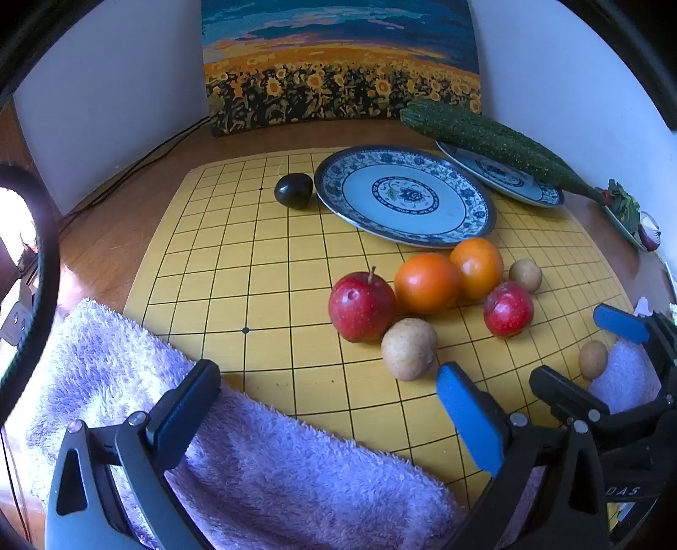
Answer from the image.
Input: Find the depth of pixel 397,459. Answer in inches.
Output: 3.3 in
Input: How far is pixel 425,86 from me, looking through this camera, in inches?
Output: 12.6 in
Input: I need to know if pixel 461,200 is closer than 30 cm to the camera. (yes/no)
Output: yes
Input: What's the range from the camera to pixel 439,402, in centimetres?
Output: 10.3 cm
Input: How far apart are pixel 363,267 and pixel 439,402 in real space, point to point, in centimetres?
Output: 8.7 cm
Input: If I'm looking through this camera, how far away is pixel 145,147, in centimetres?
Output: 31.0 cm
